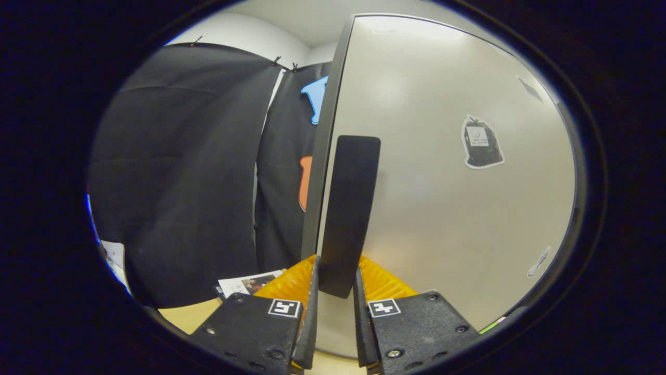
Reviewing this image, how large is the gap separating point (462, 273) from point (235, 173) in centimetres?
82.4

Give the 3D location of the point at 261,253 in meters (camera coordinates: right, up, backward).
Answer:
(-0.423, -0.414, -0.868)

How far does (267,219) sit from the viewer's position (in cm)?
81.4

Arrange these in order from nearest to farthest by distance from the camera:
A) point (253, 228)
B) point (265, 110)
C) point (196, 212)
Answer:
point (196, 212)
point (265, 110)
point (253, 228)

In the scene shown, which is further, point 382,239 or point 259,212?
point 259,212

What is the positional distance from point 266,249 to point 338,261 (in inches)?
35.10

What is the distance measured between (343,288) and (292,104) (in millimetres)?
859

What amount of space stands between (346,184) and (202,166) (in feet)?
2.506

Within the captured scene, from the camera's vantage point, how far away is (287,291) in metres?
0.078

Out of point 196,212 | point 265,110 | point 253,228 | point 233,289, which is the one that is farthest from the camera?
point 253,228

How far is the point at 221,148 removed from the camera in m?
0.590

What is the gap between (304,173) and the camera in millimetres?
710

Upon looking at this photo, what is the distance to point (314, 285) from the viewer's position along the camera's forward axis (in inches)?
3.51

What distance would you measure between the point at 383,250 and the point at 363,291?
0.063 metres

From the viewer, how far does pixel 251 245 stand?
829 mm

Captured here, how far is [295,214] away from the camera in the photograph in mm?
747

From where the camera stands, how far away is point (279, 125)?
2.370 ft

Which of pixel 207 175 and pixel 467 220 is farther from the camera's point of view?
pixel 207 175

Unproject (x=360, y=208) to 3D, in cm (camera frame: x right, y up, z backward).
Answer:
(1.8, -1.3, -10.8)

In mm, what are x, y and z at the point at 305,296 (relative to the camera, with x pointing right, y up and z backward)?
(-16, -66, -76)

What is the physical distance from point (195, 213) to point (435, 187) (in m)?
0.835

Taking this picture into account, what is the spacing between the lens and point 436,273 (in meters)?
0.114

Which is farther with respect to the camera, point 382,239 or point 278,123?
point 278,123
